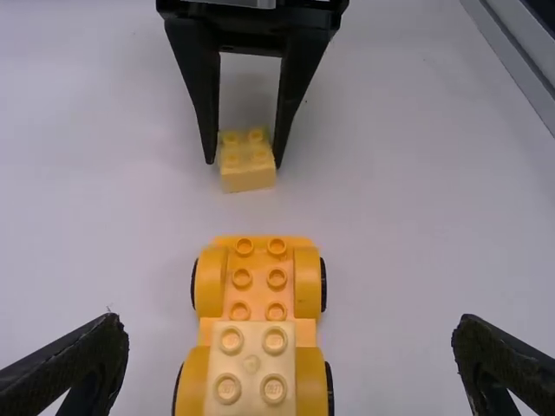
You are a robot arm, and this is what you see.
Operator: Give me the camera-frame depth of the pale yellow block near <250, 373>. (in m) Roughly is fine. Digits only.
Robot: 0.12
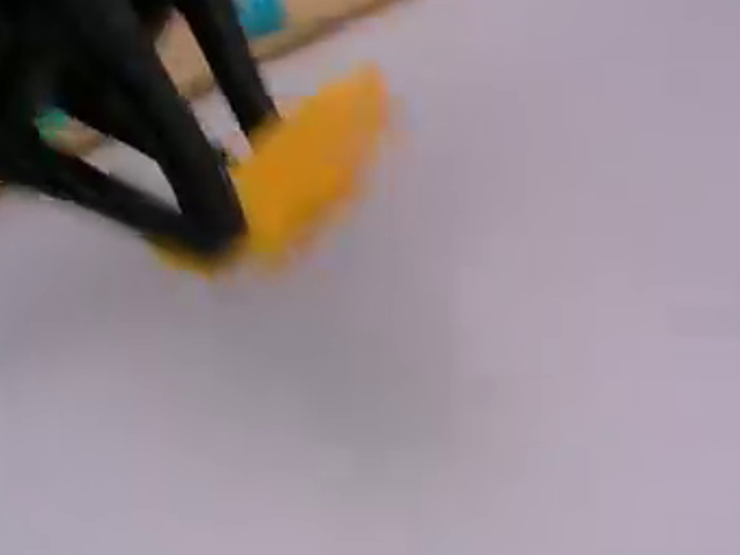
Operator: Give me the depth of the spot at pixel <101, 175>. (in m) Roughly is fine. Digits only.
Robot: 0.20
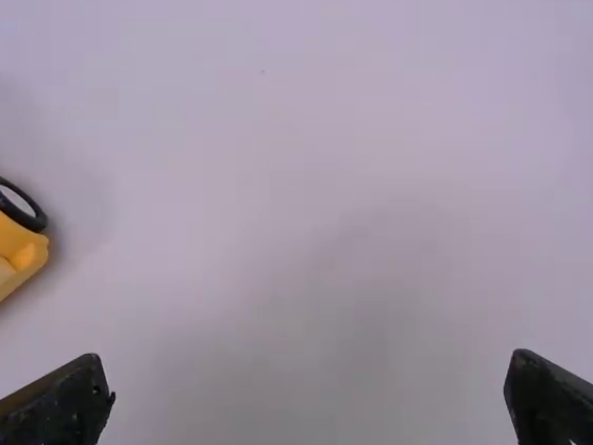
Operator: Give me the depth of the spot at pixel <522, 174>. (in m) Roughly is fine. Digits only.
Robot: 0.18
